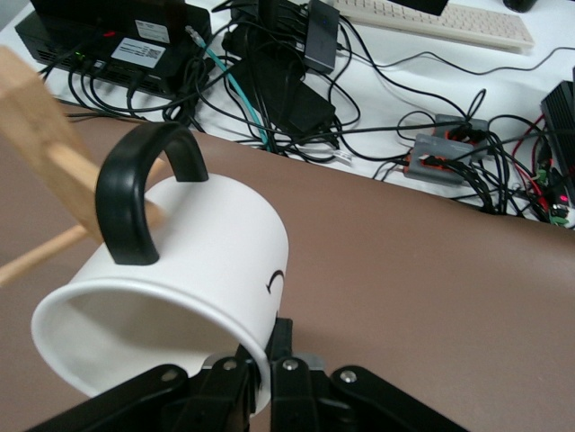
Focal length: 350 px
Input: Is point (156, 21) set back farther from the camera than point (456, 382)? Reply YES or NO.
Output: YES
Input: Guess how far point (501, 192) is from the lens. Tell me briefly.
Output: I'd say 552 millimeters.
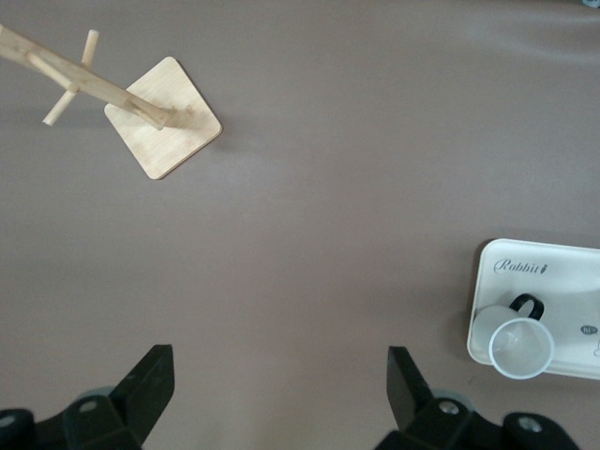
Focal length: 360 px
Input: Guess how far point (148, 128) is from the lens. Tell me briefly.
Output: I'd say 646 millimeters.
